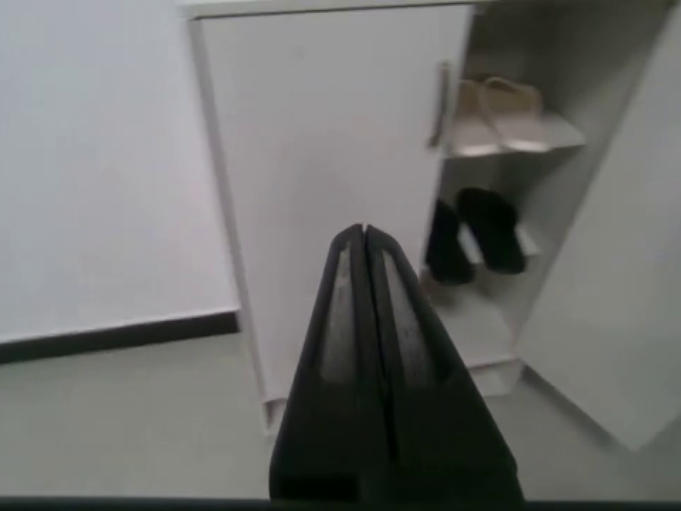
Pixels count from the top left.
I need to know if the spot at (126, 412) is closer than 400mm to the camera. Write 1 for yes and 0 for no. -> 0
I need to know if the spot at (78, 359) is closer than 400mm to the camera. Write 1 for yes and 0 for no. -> 0
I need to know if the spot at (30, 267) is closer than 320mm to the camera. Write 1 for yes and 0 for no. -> 0
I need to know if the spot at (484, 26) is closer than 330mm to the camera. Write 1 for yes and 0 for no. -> 0
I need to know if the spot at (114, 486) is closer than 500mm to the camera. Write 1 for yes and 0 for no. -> 0
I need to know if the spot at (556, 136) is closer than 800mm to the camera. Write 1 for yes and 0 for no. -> 1
